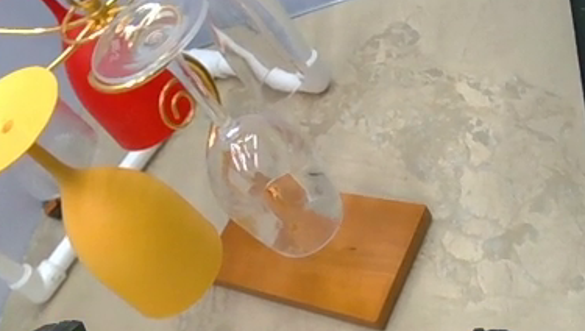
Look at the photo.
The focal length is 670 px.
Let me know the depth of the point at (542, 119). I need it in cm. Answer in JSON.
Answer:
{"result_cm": 62.4}
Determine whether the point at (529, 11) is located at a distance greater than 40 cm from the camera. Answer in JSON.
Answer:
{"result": true}
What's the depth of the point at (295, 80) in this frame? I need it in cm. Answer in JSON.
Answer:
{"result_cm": 79.3}
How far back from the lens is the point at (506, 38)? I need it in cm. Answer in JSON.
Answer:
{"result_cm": 71.2}
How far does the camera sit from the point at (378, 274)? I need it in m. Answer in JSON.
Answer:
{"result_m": 0.579}
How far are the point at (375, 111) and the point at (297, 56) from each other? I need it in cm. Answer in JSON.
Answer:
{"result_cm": 10.6}
